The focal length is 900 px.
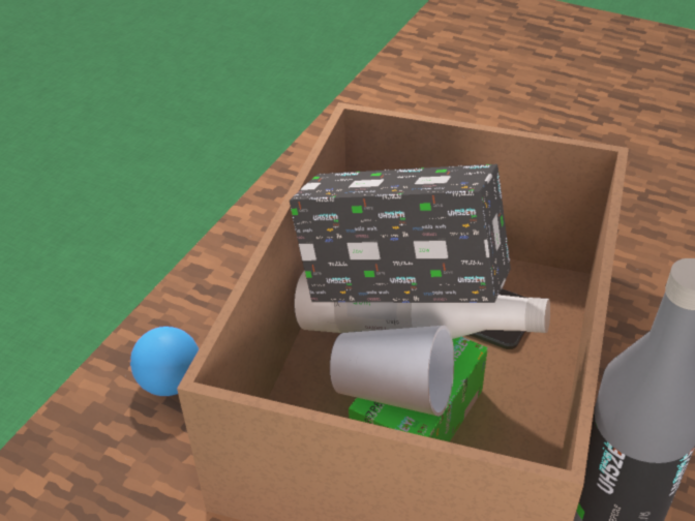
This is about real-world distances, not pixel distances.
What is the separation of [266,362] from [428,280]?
0.19m

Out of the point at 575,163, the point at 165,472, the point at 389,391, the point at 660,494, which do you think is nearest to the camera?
the point at 660,494

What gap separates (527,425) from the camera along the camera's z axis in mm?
845

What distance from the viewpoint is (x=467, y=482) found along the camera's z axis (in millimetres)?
642

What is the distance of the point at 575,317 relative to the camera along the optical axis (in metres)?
0.94

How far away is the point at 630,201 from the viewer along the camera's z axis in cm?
108.7

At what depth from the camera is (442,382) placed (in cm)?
79.6

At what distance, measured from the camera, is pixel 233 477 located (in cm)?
73.6

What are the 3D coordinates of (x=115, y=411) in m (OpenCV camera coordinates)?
(-0.224, 0.146, 0.871)

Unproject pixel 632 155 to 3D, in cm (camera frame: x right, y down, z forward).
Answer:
(36.8, -13.5, 115.4)

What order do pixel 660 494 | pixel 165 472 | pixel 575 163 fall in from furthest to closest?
pixel 575 163, pixel 165 472, pixel 660 494

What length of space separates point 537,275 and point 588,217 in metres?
0.09

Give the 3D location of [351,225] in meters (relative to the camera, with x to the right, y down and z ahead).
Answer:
(0.003, -0.029, 0.751)

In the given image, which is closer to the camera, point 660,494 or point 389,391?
point 660,494

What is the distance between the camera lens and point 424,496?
671 millimetres

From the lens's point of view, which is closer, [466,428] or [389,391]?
[389,391]

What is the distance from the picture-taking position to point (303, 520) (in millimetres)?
749

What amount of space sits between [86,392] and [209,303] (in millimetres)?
161

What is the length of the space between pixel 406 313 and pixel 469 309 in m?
0.06

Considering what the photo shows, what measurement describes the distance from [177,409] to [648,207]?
1.983 ft

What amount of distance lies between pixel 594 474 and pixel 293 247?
0.35 meters

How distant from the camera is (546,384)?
880 mm
